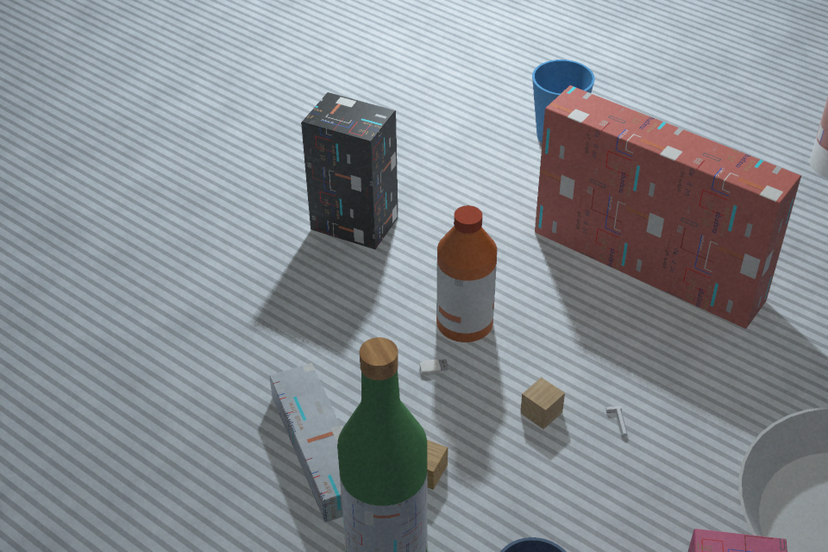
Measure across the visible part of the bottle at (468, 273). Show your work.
Actual size ≈ 6.2 cm
Edges: (437, 273), (495, 274)
Size in pixels = sqrt((495 - 437)^2 + (274 - 273)^2) = 58 px
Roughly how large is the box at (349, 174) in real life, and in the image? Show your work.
Actual size ≈ 17.8 cm
Edges: (348, 98), (351, 242)
Size in pixels = sqrt((351 - 348)^2 + (242 - 98)^2) = 144 px
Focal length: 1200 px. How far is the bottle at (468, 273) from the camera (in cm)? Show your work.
Depth = focal length * actual size / size in pixels = 1200 * 6.2 / 58 = 128.3 cm
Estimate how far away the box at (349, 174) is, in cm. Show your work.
Depth = focal length * actual size / size in pixels = 1200 * 17.8 / 144 = 148.3 cm
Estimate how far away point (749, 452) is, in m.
1.178
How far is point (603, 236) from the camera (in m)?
1.410
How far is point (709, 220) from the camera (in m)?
1.298
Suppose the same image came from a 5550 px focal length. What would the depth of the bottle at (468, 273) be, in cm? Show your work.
Depth = focal length * actual size / size in pixels = 5550 * 6.2 / 58 = 593.3 cm
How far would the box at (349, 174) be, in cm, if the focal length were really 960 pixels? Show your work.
Depth = focal length * actual size / size in pixels = 960 * 17.8 / 144 = 118.7 cm
